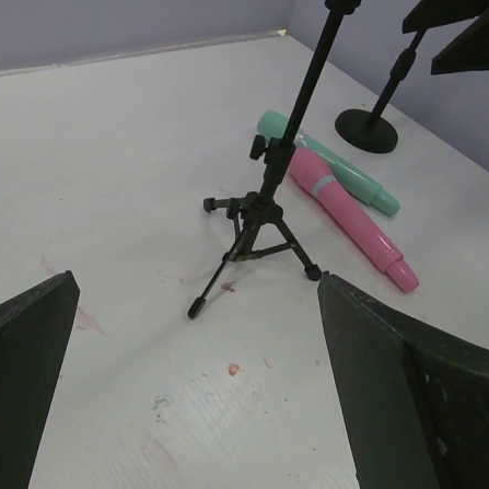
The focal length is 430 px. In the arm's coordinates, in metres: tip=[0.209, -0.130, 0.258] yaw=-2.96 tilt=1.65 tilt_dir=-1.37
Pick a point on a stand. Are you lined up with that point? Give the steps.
Stand: pixel (257, 209)
Spot straight below the gripper: (144, 479)
Error right in the image ≈ 0.075 m
Error up in the image ≈ 0.211 m
Image right, in the arm's axes = (cos(yaw), sin(yaw)) = (cos(-2.96), sin(-2.96)) = (-0.984, -0.181)
Image up, in the arm's axes = (-sin(yaw), cos(yaw)) = (0.181, -0.984)
Move = error right × image right + error up × image up = 0.075 × (-0.984, -0.181) + 0.211 × (0.181, -0.984) = (-0.036, -0.221) m
New position = tip + move = (0.209, -0.130) + (-0.036, -0.221) = (0.173, -0.351) m
Length of the move = √((-0.036)² + (-0.221)²) = 0.224 m
Lined up (within 0.02 m)? 0.224 ≥ 0.02, so no
